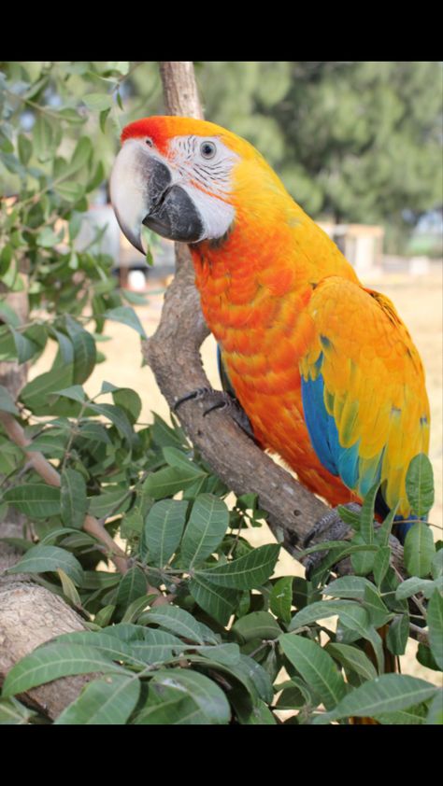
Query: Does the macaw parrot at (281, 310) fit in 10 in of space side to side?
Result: yep
